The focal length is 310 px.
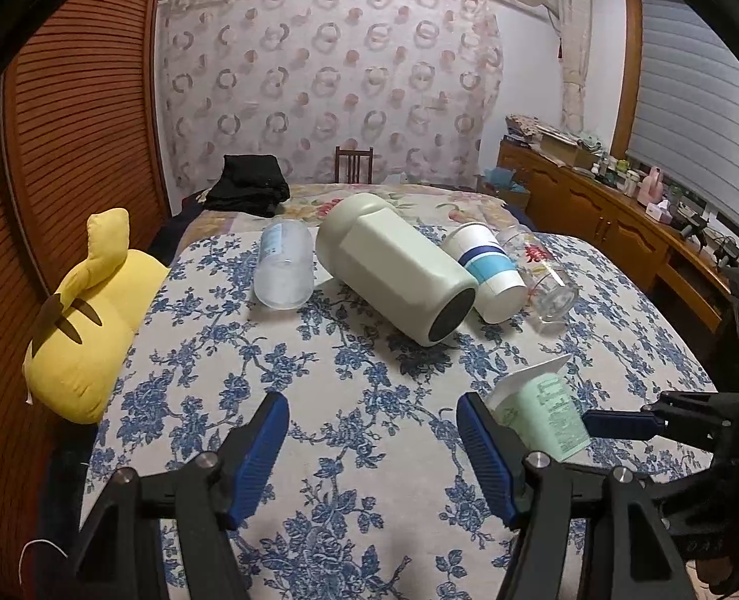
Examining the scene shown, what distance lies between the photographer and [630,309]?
32.0 centimetres

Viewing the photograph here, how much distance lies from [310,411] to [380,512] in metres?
0.08

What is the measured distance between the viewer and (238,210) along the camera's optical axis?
104.8 centimetres

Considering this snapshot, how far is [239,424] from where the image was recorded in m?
0.18

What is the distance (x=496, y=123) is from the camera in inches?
73.41

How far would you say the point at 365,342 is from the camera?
9.98 inches

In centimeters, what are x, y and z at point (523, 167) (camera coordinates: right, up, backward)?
(102.3, 90.4, -177.6)

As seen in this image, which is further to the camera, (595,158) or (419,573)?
(595,158)

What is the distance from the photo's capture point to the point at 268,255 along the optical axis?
0.26m

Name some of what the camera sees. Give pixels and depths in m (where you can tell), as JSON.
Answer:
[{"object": "wooden sideboard", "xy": [604, 223], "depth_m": 1.174}, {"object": "yellow plush toy", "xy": [90, 315]}, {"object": "frosted plastic cup", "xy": [283, 271], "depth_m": 0.258}, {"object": "chair", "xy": [354, 163], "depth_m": 1.944}]

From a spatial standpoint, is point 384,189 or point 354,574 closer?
point 354,574

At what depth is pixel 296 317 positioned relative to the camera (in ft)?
0.89

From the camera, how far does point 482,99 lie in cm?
172.1

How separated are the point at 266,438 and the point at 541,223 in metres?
1.98

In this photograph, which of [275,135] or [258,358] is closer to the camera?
[258,358]

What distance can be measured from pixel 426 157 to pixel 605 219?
4.114 ft

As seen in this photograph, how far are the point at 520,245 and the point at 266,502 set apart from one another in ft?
1.06

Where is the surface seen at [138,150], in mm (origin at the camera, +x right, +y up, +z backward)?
(-802, 536, -765)
